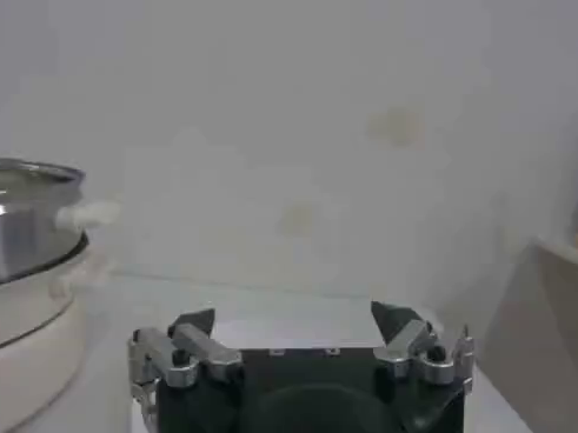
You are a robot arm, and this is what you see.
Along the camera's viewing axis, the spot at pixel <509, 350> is 30 inches out.
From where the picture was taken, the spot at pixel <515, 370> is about 30 inches away.
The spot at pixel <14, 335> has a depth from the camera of 12 inches.
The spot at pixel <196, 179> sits 27 inches from the camera.
